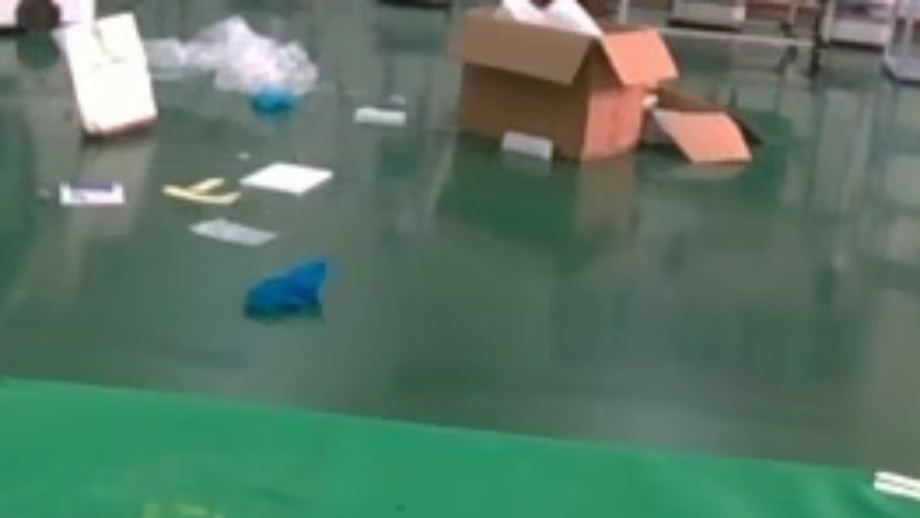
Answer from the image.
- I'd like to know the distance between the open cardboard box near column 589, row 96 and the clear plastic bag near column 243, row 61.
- 135.8cm.
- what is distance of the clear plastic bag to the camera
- 487.8cm.
